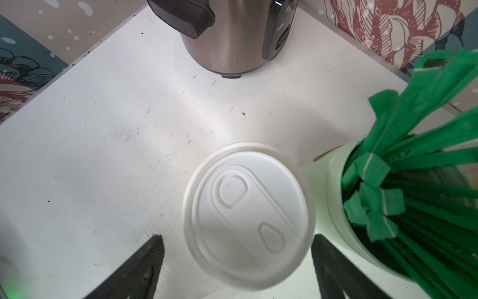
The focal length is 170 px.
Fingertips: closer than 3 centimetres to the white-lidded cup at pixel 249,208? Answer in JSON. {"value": true}
